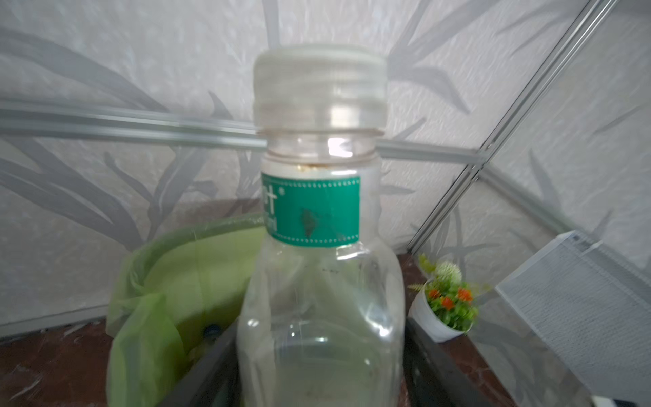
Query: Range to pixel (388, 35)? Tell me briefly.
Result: Around 357 millimetres.
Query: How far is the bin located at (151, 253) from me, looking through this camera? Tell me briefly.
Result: 250 millimetres.
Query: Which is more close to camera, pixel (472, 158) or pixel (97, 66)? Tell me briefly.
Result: Pixel (97, 66) is nearer.
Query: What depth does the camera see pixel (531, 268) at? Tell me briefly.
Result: It's roughly 502 millimetres from the lens.
